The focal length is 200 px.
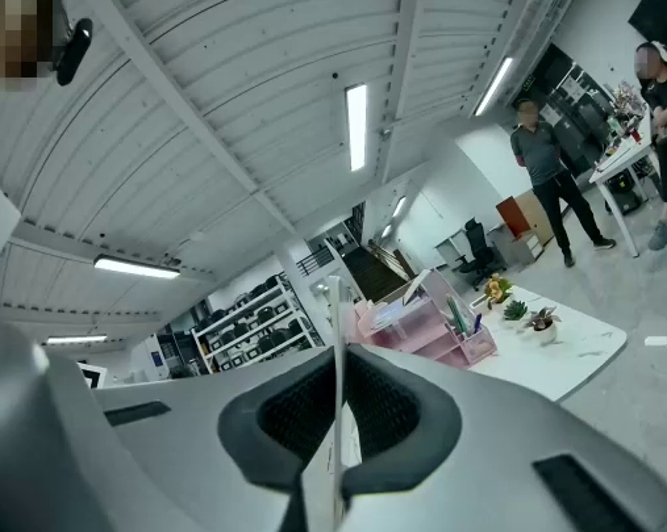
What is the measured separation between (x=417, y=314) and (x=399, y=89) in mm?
2454

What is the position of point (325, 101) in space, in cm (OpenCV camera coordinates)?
(-10.9, -169.6, 166.5)

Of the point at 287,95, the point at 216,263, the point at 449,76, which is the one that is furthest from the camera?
the point at 216,263

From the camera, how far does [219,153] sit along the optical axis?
4.810ft

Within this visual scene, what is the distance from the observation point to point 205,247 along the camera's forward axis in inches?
114.75

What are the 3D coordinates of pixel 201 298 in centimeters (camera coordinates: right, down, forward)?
(-285.9, 75.4, 394.7)

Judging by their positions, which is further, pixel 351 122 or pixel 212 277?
pixel 212 277

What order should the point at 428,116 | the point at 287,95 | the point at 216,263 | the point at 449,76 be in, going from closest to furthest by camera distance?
the point at 287,95, the point at 449,76, the point at 428,116, the point at 216,263

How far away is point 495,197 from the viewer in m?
2.645

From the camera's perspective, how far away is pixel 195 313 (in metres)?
6.774

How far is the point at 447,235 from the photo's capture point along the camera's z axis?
438.6 cm

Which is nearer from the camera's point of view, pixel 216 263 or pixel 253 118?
pixel 253 118

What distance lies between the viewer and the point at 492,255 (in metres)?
2.785

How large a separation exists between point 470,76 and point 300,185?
3361 mm

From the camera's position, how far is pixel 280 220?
3075mm

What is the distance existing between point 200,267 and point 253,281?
196.9 centimetres

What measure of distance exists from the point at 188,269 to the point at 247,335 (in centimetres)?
157.1

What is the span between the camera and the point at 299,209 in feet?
11.253

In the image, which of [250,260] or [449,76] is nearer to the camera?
[449,76]

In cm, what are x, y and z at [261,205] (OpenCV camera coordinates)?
(-107.5, -87.4, 276.5)

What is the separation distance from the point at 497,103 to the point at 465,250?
3486mm

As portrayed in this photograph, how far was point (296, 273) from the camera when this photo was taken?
3.626m

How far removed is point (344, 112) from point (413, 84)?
42.81 inches
